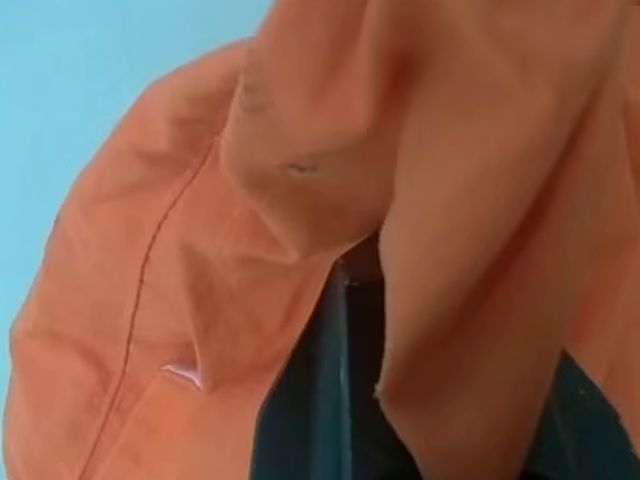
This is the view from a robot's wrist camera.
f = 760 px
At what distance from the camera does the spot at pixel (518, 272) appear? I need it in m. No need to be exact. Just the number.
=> 0.07
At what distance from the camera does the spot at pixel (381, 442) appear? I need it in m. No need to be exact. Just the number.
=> 0.06
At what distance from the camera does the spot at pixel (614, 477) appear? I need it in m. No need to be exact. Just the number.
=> 0.06
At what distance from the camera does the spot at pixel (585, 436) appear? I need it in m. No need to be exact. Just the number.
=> 0.06
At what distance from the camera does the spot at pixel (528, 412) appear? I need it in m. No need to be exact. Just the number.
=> 0.07
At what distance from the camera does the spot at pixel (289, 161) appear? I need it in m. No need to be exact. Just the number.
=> 0.07
